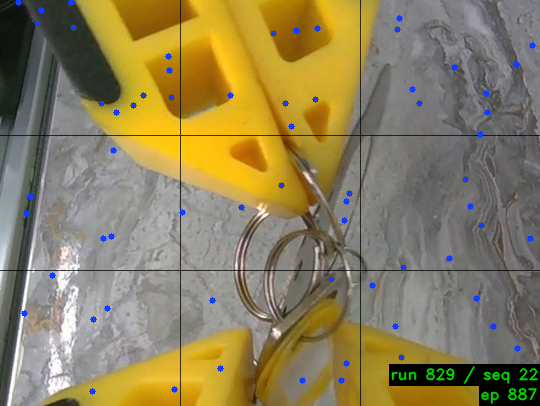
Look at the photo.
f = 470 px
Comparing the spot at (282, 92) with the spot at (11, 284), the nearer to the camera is the spot at (282, 92).
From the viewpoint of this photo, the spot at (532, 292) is 260 millimeters away.
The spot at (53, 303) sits 244 millimeters from the camera.
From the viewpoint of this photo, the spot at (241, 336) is 88 millimeters away.
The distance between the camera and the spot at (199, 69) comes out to 76 millimeters.
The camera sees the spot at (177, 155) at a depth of 71 millimeters.
